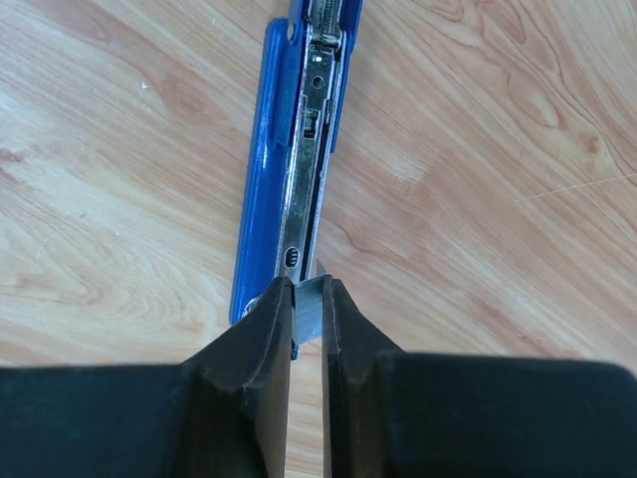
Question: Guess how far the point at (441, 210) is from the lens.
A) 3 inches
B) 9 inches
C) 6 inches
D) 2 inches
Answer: B

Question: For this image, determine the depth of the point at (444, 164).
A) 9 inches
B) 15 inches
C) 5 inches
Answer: A

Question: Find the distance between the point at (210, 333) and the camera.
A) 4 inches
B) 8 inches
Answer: B

